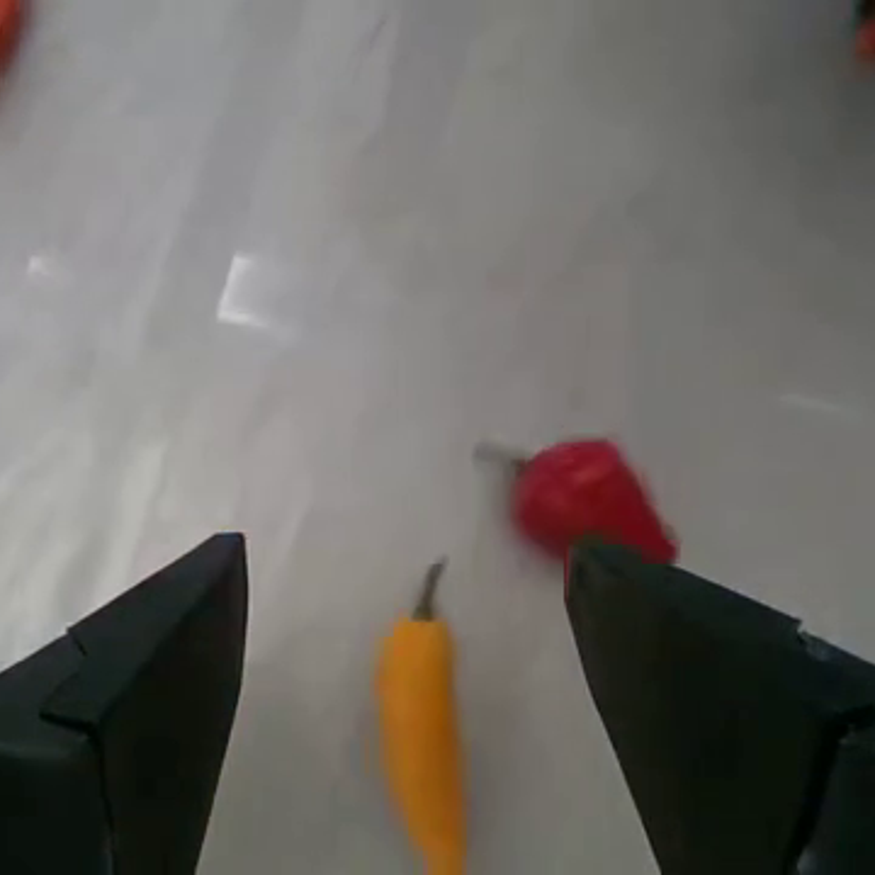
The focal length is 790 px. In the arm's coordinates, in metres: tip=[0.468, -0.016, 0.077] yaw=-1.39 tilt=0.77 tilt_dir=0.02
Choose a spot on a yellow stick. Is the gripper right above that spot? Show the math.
Yellow stick: pixel (421, 735)
Where the gripper would land: (336, 657)
Error right in the picture ≈ 0.015 m
Error up in the picture ≈ -0.017 m
Picture right, in the arm's axes = (cos(yaw), sin(yaw)) = (cos(-1.39), sin(-1.39)) = (0.180, -0.984)
Picture up, in the arm's axes = (-sin(yaw), cos(yaw)) = (0.984, 0.180)
Move = error right × picture right + error up × picture up = 0.015 × (0.180, -0.984) + (-0.017) × (0.984, 0.180) = (-0.014, -0.018) m
Target = tip + move = (0.468, -0.016) + (-0.014, -0.018) = (0.454, -0.034) m
Length of the move = √((-0.014)² + (-0.018)²) = 0.023 m
Lined up (within 0.02 m)? 0.023 ≥ 0.02, so no
